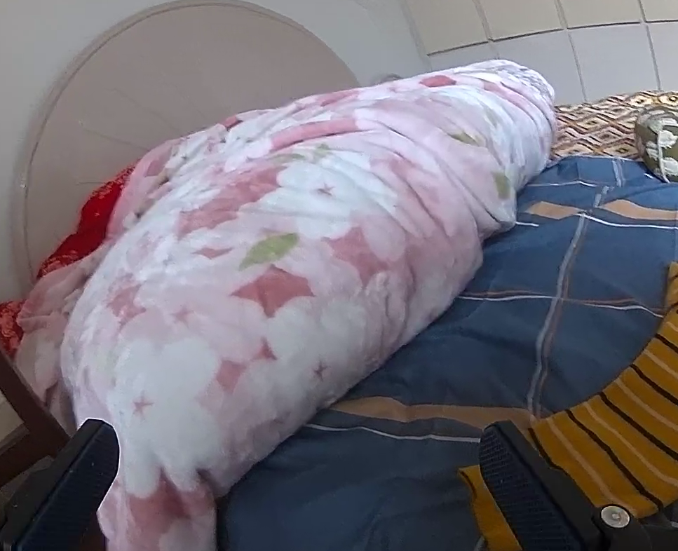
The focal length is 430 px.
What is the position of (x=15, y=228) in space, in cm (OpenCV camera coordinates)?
(-83.4, -13.6, 88.8)

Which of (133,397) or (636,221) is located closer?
(133,397)

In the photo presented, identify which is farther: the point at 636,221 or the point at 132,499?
the point at 636,221

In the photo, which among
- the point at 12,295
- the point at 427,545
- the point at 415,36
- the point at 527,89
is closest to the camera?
the point at 427,545

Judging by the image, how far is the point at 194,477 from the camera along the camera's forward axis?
0.28 metres

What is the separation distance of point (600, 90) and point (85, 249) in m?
2.29

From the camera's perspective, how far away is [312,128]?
1.651 ft

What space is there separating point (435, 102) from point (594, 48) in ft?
5.92

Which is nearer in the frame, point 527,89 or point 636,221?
point 636,221

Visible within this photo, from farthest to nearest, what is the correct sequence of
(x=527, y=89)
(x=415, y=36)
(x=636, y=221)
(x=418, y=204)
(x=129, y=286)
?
1. (x=415, y=36)
2. (x=527, y=89)
3. (x=636, y=221)
4. (x=418, y=204)
5. (x=129, y=286)

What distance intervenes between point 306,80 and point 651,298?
144.3cm

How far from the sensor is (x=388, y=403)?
41.4 centimetres

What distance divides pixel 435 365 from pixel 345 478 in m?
0.16

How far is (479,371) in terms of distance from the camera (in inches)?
15.82

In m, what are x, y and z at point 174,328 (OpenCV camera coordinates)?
(-0.127, 0.040, 0.314)

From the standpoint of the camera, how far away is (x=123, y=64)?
1037 mm

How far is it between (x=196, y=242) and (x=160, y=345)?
0.11m

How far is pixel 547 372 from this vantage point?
1.195 ft

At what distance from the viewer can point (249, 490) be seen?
1.082ft

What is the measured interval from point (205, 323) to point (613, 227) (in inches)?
21.36

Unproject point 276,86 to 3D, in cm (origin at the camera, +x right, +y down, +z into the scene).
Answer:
(-21.0, -67.6, 142.6)

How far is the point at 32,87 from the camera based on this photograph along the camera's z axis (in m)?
0.88

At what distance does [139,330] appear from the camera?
319 millimetres
